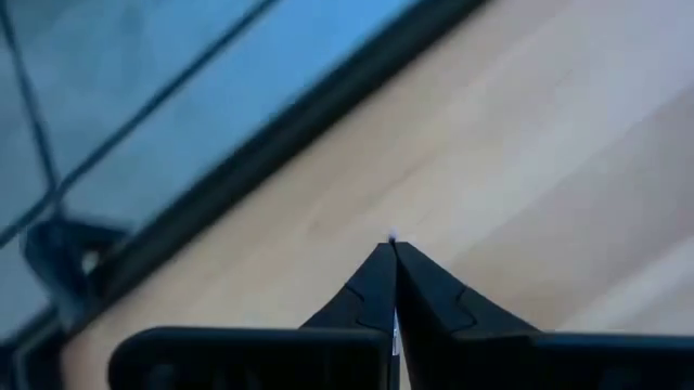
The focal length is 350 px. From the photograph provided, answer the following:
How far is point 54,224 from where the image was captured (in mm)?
231

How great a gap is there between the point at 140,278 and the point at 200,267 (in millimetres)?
42

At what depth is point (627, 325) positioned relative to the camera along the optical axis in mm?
142

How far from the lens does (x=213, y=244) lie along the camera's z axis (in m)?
0.213

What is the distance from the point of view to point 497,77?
0.623ft

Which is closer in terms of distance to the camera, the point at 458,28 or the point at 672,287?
the point at 672,287

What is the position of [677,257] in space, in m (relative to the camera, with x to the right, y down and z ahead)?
(0.135, 0.024, 0.143)

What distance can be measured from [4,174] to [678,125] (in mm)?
2257

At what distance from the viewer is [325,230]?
0.194m

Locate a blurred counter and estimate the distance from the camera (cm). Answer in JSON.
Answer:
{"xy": [542, 163], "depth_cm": 17.0}

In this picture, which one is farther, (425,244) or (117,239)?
(117,239)

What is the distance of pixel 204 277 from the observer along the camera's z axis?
0.208 meters

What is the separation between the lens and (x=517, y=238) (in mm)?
164

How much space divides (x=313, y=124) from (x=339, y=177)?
0.115ft

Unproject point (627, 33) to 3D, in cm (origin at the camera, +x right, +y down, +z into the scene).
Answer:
(14.0, -8.3, 17.6)

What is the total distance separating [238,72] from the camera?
4.062 ft

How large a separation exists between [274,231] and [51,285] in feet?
0.450

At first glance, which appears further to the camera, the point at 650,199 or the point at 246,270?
the point at 246,270
